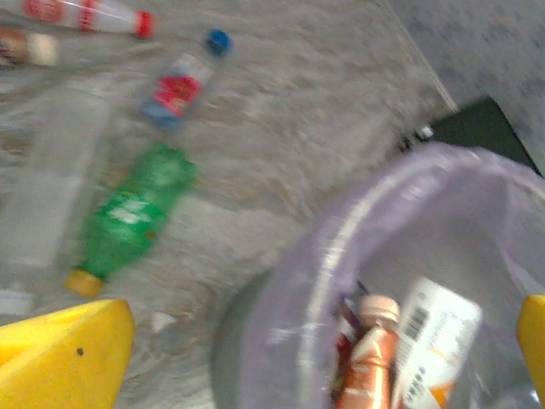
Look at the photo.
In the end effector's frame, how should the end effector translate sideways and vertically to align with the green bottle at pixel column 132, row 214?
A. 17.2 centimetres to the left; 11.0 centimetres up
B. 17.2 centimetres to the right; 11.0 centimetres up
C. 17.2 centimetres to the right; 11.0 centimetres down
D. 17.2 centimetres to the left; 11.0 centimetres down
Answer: D
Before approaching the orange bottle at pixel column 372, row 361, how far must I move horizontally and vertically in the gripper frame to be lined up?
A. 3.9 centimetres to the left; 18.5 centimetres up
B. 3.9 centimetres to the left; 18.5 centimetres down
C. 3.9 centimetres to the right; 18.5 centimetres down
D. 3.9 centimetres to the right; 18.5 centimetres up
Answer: C
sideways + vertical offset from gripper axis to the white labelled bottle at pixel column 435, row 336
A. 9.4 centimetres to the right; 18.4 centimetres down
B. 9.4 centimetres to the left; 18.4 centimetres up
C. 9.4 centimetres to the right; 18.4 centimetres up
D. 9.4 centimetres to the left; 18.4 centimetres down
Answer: A
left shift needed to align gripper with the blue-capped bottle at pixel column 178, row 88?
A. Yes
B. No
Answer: A
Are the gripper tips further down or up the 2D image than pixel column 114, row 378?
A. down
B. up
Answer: B
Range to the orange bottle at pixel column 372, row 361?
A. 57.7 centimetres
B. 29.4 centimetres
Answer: B
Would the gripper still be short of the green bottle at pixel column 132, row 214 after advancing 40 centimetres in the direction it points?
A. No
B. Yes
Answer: A
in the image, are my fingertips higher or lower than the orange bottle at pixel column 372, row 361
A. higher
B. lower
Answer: A
